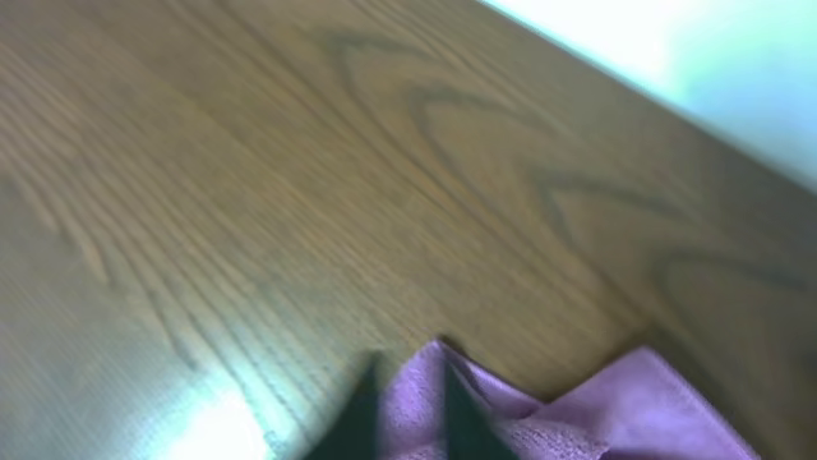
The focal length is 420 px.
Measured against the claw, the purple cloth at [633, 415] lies right.
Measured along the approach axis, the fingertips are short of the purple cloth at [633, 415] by 99 millimetres.
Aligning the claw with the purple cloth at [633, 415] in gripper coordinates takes 131 millimetres to the right and 124 millimetres down.
